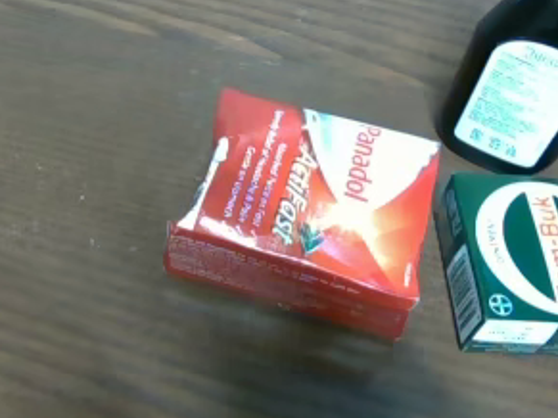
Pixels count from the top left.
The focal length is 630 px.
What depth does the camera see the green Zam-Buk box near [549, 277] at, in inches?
8.3
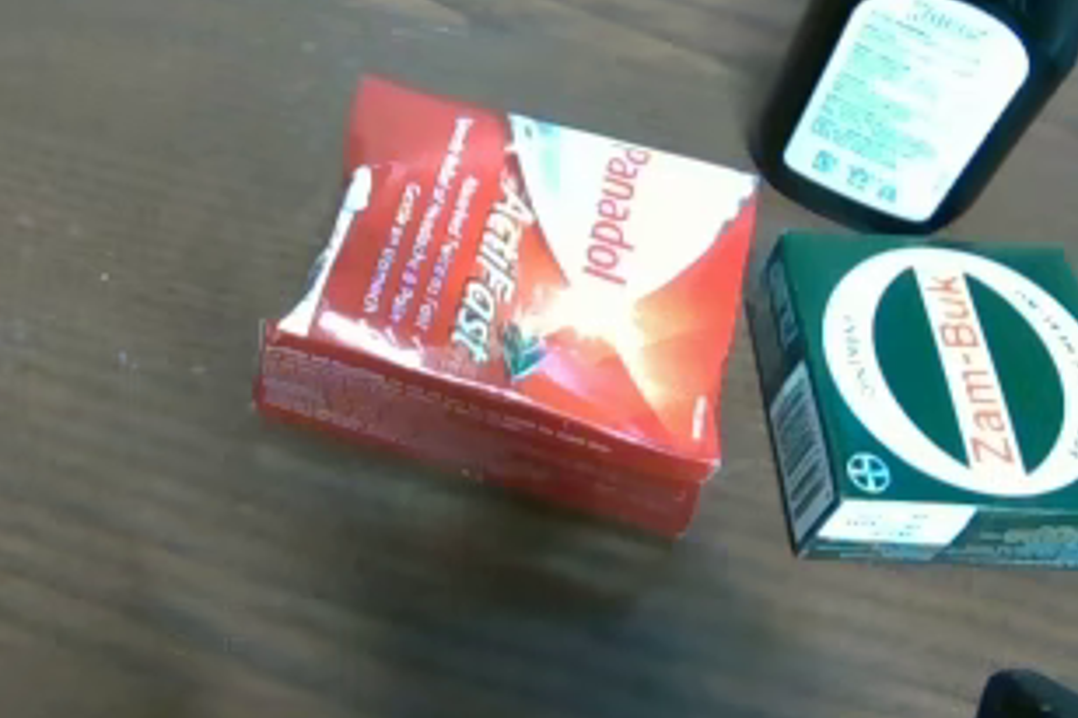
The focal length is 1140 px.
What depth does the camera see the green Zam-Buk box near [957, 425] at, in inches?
8.3
